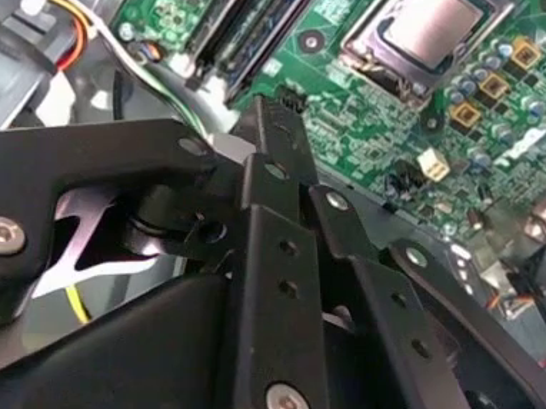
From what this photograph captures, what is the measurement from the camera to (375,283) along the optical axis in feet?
0.329

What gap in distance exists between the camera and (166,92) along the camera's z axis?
271 mm

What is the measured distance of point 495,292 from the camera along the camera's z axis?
0.311 meters

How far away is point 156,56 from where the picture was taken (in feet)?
0.840

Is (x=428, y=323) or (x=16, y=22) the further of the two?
(x=16, y=22)

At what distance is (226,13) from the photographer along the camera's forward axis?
0.240 metres

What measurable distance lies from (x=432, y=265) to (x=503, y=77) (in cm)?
17.2

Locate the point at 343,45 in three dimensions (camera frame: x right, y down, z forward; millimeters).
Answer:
(32, -73, 258)

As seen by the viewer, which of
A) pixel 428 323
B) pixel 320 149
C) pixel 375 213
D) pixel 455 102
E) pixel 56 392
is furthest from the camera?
pixel 375 213

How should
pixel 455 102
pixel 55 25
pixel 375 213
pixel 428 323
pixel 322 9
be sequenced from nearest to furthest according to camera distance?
1. pixel 428 323
2. pixel 55 25
3. pixel 322 9
4. pixel 455 102
5. pixel 375 213

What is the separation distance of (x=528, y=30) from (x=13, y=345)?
255 millimetres

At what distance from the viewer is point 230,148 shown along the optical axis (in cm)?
13.9

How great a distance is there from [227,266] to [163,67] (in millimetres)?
192

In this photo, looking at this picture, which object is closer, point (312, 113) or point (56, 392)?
point (56, 392)

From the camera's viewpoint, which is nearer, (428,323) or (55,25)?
(428,323)

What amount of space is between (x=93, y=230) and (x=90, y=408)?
49 millimetres

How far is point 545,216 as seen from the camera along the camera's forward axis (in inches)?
12.42

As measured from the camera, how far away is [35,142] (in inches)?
3.67

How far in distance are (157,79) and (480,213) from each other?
0.189 meters

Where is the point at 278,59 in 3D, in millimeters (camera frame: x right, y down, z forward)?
(2, -68, 264)

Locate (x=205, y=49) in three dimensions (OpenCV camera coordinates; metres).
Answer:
(-0.031, -0.070, 0.251)

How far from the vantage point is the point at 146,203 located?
11.2 centimetres
